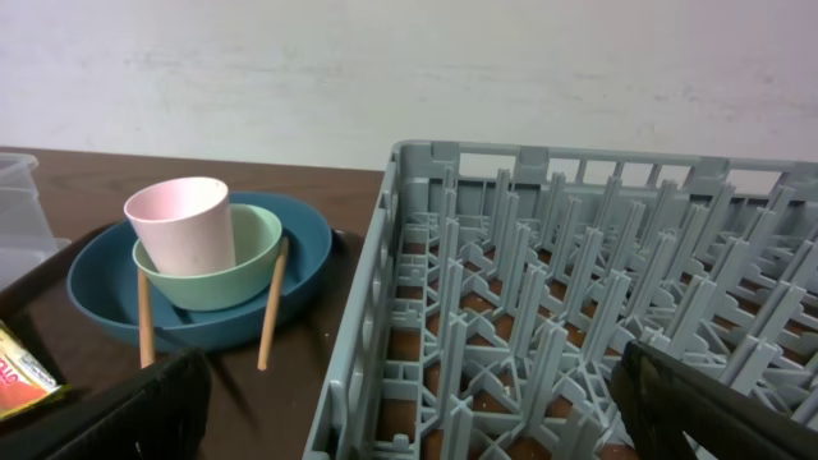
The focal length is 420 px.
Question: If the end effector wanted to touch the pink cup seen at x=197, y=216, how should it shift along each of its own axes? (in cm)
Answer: The gripper should go 15.3 cm left, 4.6 cm down and 20.5 cm forward.

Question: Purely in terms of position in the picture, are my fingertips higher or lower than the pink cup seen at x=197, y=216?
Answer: In the picture, the fingertips appear lower than the pink cup seen at x=197, y=216.

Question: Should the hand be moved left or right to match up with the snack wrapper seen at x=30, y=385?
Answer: From what I can see, left.

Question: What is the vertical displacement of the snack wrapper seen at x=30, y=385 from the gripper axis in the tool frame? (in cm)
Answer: Just 13.6 cm down.

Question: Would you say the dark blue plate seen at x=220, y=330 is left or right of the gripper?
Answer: Looks like left.

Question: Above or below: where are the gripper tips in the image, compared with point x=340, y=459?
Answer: The gripper tips appear above point x=340, y=459 in the image.

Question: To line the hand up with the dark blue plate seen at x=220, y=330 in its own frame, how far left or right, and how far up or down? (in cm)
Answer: It's 12.7 cm left and 10.9 cm down.

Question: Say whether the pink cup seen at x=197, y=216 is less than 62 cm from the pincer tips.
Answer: Yep

